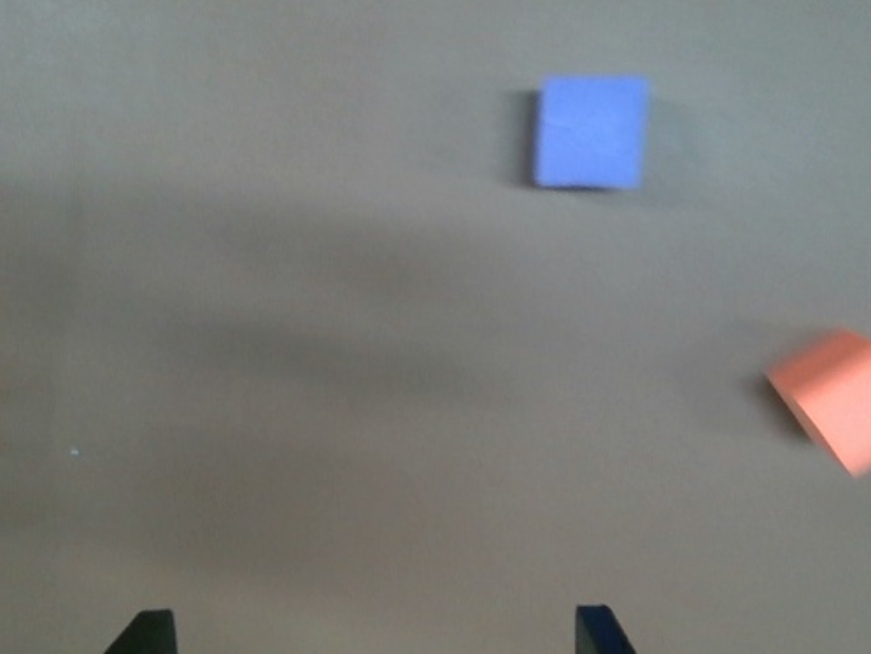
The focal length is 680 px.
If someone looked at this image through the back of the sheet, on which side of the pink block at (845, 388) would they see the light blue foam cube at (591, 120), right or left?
right

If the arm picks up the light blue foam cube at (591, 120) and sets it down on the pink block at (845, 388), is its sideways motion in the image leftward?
no

